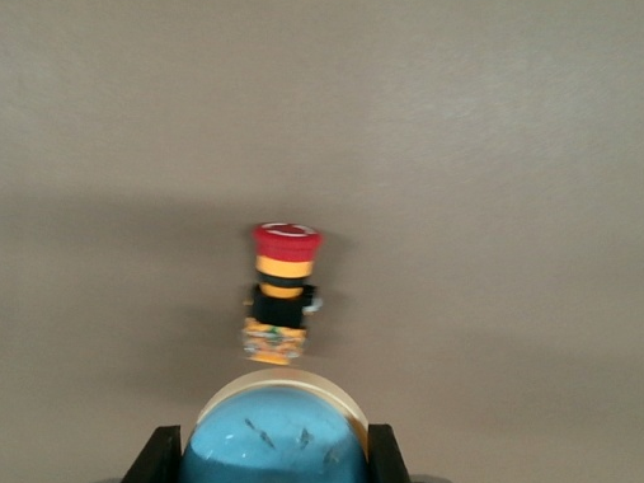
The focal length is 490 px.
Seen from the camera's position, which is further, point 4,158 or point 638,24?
point 4,158

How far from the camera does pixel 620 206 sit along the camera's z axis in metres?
0.286

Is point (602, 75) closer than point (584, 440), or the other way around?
point (602, 75)

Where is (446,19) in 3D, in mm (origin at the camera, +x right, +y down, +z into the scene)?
(67, -120, 274)

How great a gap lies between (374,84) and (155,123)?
5.03 inches

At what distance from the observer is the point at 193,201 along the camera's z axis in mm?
293

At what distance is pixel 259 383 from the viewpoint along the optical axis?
0.153 meters

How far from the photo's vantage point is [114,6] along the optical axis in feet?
0.912

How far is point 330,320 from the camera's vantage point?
30.2 centimetres

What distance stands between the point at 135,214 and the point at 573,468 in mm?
319

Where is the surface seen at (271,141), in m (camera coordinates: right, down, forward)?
(-0.030, -0.057, 0.287)

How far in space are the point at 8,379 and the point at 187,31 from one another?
0.252m

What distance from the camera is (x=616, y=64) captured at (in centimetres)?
27.3

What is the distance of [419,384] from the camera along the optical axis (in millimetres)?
305

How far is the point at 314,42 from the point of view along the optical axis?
0.278m

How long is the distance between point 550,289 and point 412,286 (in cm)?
8.1

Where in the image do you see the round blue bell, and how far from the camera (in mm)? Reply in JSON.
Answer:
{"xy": [275, 482], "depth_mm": 126}

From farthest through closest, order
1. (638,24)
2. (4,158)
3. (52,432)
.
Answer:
(52,432) → (4,158) → (638,24)
